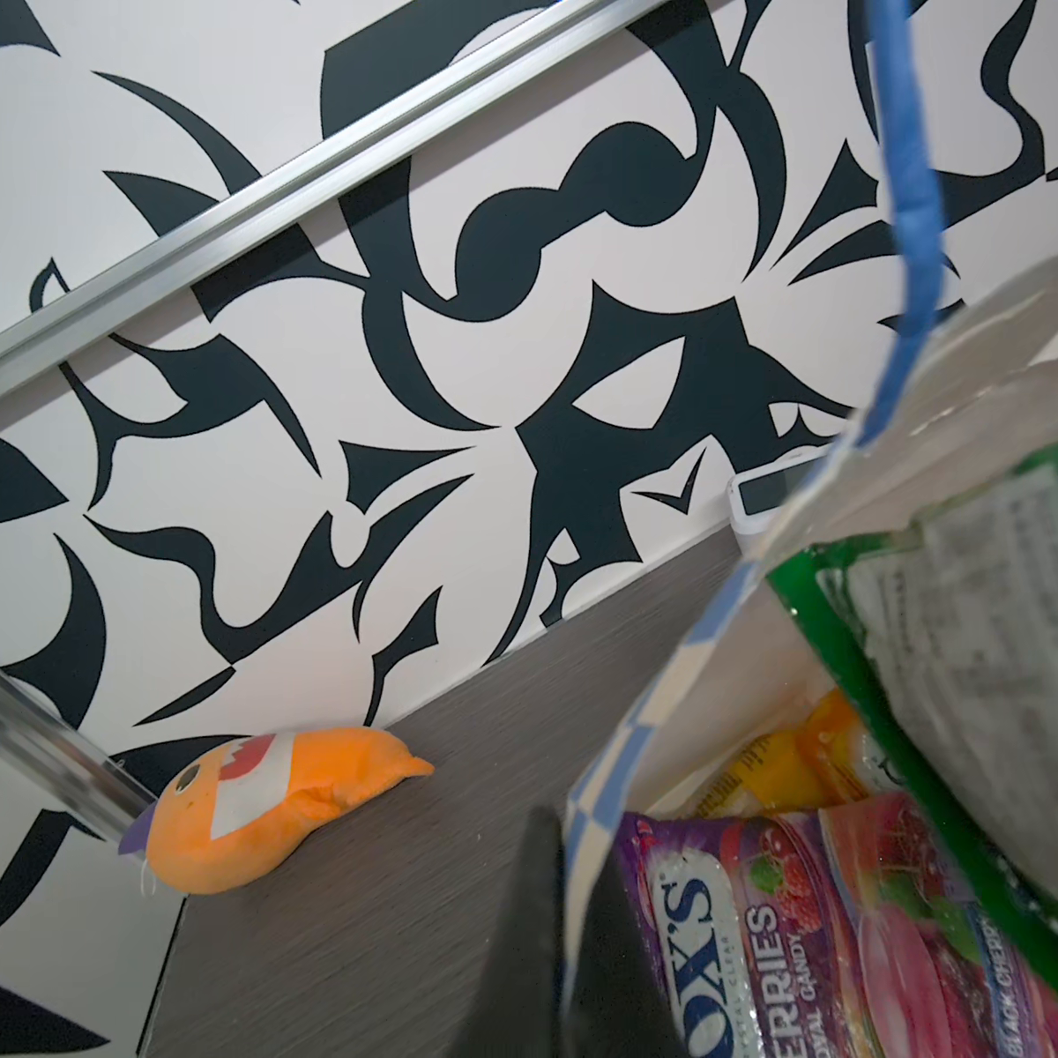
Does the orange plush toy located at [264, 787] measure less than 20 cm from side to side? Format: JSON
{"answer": true}

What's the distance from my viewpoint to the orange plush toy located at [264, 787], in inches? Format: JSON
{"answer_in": 18.1}

